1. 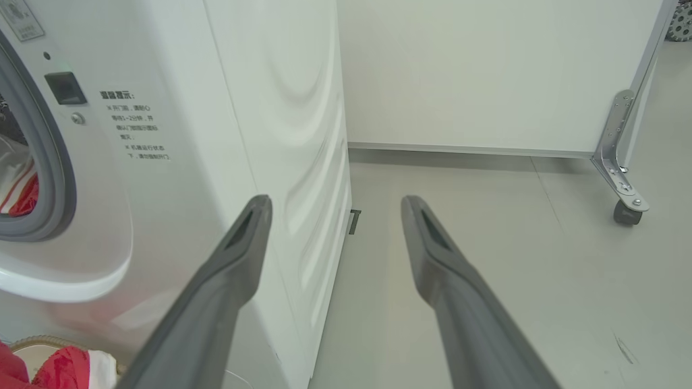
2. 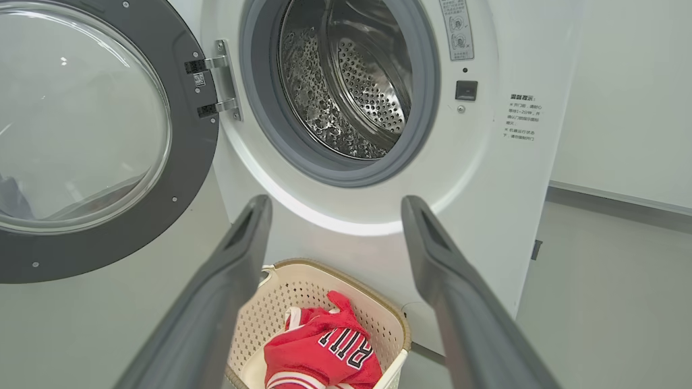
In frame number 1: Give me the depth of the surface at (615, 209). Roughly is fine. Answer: 29 inches
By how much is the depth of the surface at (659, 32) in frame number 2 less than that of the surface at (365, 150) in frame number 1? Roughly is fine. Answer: 14 inches
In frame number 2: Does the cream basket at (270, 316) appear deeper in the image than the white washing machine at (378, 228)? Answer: Yes
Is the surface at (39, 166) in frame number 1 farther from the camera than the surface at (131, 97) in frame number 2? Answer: No
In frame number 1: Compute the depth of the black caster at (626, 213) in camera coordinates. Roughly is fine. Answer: 28 inches
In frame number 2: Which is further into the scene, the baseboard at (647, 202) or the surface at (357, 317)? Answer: The baseboard at (647, 202)
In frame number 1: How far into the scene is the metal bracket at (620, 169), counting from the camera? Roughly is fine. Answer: 31 inches
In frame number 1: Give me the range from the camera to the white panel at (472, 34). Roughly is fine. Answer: 28 inches
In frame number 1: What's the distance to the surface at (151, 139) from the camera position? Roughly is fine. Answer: 8 inches
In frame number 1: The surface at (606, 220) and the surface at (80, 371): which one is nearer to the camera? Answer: The surface at (80, 371)
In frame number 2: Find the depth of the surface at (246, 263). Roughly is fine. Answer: 3 inches
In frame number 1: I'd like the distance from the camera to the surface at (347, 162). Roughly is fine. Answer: 30 inches
